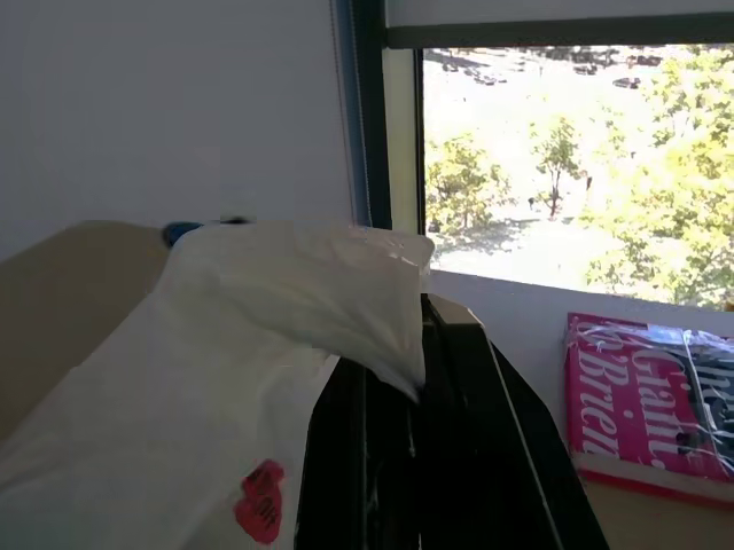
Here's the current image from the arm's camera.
In camera coordinates, the spot at (457, 403) has a depth of six centimetres.
In camera coordinates, the pink book @ (643, 397) has a depth of thirty-three centimetres.
In camera coordinates, the spot at (672, 179) has a depth of one hundred six centimetres.
In camera coordinates, the spot at (372, 155) has a depth of seventy-seven centimetres.
In camera coordinates, the spot at (593, 416) has a depth of thirty-two centimetres.
